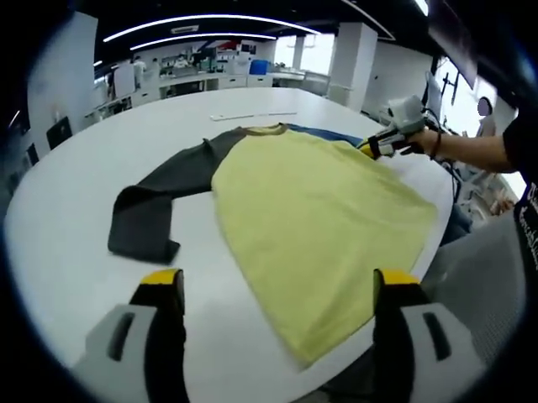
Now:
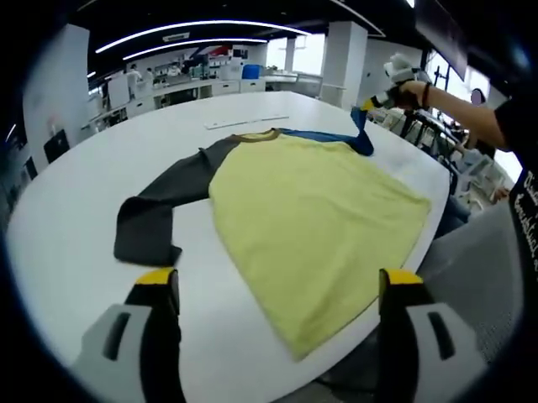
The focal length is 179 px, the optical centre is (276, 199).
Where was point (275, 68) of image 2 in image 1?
[283, 65]
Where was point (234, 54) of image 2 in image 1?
[243, 49]
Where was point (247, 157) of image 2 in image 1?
[253, 150]
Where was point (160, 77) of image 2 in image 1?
[167, 69]
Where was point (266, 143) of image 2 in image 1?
[272, 137]
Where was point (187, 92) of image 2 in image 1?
[194, 85]
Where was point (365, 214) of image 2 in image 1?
[373, 216]
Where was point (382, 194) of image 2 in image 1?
[390, 197]
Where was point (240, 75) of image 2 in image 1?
[248, 71]
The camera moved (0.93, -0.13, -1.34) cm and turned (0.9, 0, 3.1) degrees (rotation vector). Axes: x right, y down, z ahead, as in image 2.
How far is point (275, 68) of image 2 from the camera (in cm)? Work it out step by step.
Match in image 1: (283, 65)
Lens distortion: too large to triangulate
Depth ≈ 436.6 cm
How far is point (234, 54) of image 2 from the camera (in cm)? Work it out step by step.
Match in image 1: (243, 49)
Lens distortion: too large to triangulate
Depth ≈ 362.2 cm
